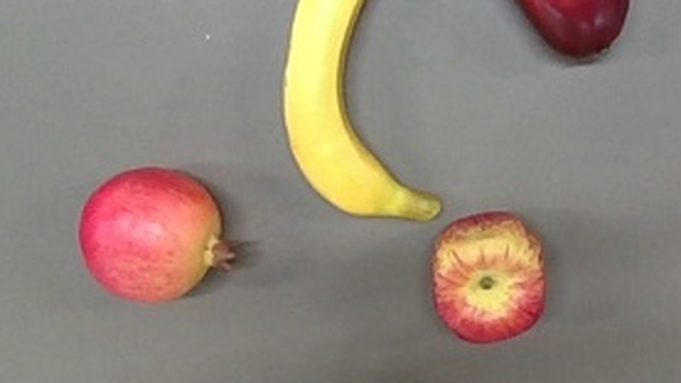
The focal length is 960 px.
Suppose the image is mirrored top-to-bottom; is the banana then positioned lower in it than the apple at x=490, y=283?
yes
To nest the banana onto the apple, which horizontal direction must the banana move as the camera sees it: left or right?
right
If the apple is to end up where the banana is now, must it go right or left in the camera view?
left
